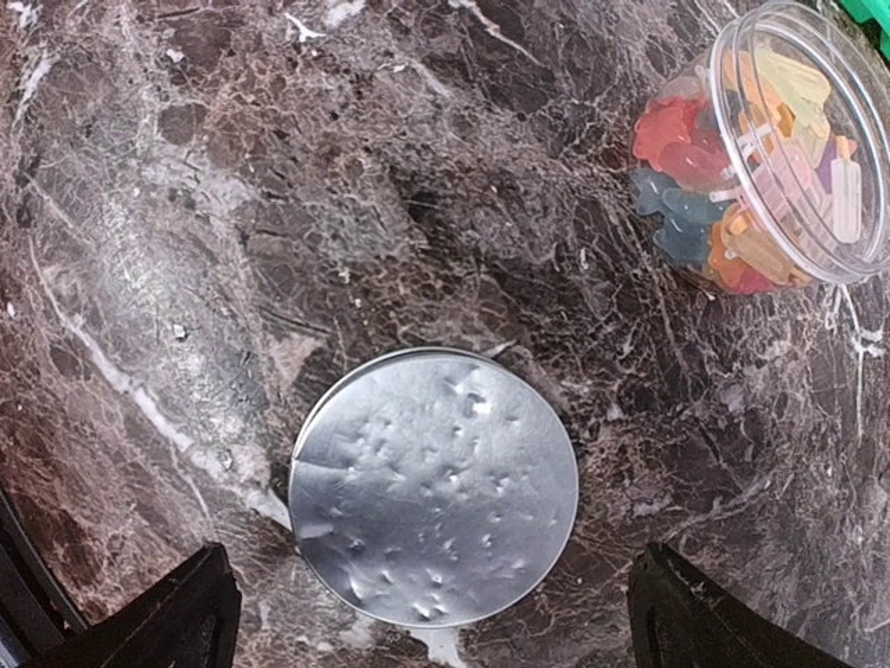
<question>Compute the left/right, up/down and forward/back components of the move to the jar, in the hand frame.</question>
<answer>right: 9.0 cm, up: 9.0 cm, forward: 5.3 cm</answer>
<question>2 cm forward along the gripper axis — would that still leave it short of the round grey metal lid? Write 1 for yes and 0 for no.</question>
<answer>1</answer>
